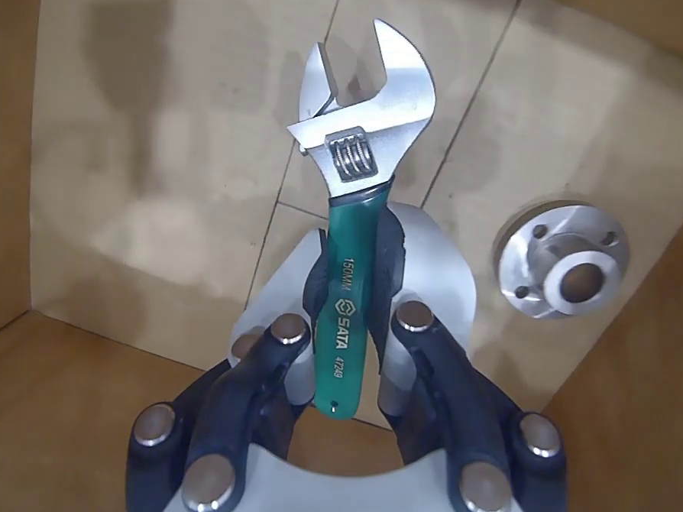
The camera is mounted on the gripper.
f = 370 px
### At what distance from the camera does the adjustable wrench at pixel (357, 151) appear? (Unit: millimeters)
113

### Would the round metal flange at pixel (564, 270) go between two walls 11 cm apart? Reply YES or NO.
YES

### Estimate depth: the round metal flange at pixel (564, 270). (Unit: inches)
5.9

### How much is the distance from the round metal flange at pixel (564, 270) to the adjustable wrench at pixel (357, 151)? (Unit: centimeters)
10.3

